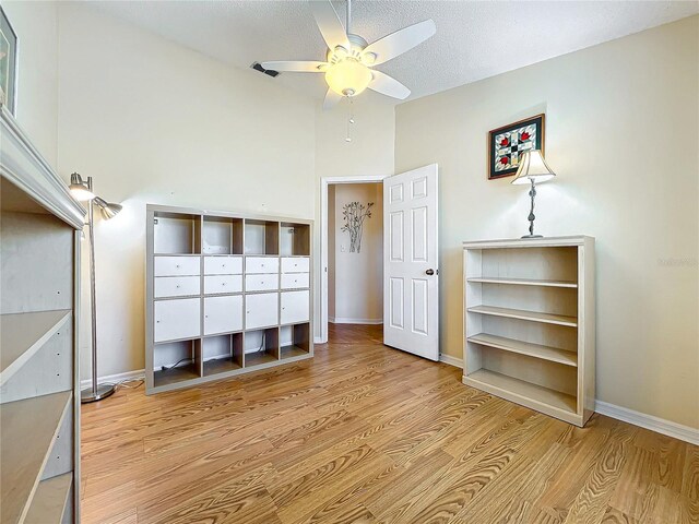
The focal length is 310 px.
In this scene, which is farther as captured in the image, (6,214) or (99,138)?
(99,138)

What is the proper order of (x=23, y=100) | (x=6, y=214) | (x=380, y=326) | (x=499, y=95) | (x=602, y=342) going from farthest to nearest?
(x=380, y=326), (x=499, y=95), (x=602, y=342), (x=23, y=100), (x=6, y=214)

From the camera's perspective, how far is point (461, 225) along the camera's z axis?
2920 millimetres

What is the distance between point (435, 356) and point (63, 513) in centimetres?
268

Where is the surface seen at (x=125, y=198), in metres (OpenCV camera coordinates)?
(-1.81, -0.51, 2.46)

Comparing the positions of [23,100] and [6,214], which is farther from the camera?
[23,100]

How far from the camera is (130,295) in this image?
97.8 inches

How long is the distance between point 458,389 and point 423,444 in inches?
33.2

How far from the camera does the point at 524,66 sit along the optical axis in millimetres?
2520

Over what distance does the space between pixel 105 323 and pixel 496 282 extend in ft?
9.98

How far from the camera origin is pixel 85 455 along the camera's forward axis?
1.56m

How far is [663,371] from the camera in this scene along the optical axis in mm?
1915

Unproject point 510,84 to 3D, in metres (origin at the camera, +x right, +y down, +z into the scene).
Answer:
(1.37, -1.51, 2.61)

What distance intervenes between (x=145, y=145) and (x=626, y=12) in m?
3.54

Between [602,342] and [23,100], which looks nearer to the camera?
[23,100]

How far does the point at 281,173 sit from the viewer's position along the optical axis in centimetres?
338

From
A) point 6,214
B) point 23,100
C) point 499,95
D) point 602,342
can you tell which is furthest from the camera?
point 499,95

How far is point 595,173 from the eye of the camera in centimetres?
217

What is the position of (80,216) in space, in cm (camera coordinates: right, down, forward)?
(-93, -16, 106)

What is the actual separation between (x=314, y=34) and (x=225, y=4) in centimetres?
63

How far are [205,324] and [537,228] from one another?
276cm

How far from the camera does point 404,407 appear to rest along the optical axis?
211 centimetres

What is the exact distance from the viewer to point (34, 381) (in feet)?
3.15
